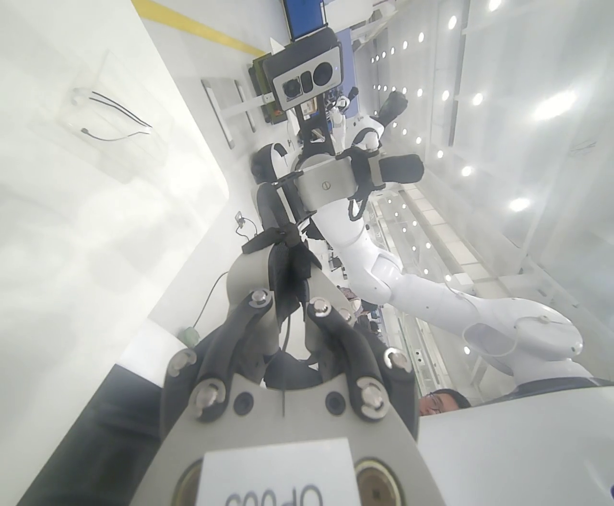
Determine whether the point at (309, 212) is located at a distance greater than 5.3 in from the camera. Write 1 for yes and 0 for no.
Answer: 1
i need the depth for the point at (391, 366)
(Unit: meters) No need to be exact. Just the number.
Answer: 0.07
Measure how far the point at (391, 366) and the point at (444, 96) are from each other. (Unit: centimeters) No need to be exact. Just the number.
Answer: 693
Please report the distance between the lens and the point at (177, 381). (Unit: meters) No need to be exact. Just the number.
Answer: 0.07
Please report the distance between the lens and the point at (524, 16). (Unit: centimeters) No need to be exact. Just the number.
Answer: 322
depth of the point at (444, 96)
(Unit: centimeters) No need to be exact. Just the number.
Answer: 491
